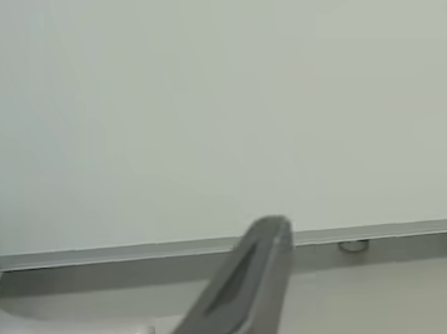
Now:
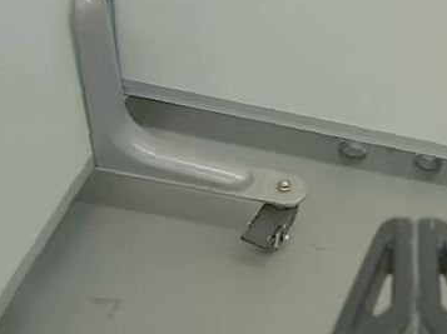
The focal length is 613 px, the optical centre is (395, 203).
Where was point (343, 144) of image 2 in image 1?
hidden
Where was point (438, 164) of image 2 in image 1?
[365, 244]
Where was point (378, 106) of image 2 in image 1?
[277, 208]
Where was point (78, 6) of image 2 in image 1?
out of view
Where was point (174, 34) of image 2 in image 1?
[31, 196]
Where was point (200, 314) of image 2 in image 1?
out of view
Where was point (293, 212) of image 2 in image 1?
out of view
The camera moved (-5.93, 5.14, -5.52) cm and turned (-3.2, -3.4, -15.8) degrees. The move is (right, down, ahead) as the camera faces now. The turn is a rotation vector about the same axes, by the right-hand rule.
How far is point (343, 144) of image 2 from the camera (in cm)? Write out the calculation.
Match in image 1: hidden, so can't triangulate
Estimated depth ≈ 81.3 cm
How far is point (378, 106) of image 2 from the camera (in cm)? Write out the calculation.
Match in image 1: (277, 208)
Lens distortion: small
Corrected for the turn = (277, 208) rotated by (3.2, 3.4, 15.8) degrees = (321, 147)
Shift in x = 321 − 378 = -57 px
Pixels from centre = 321 − 395 = -74 px
Depth = (focal length × move right − pixels from centre × move ahead) / shift = (613 × (-5.93) − (-74) × (-5.52)) / (-57) = (-3635.09 − 408.48) / (-57) = -4043.57 / (-57) = 70.9 cm
